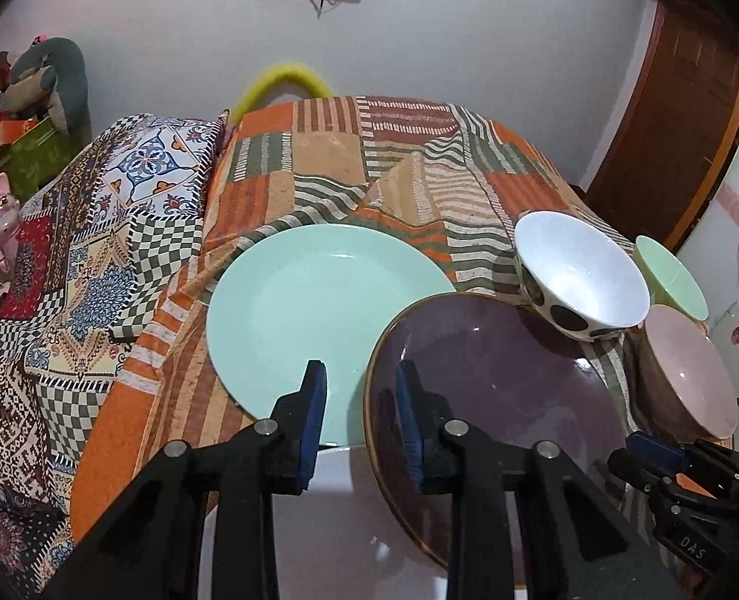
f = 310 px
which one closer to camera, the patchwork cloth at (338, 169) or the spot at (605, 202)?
patchwork cloth at (338, 169)
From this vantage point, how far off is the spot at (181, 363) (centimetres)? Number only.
18.5
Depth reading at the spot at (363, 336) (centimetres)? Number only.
21.3
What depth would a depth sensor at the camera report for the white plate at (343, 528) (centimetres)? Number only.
12.9
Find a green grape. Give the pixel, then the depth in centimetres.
Not in frame.
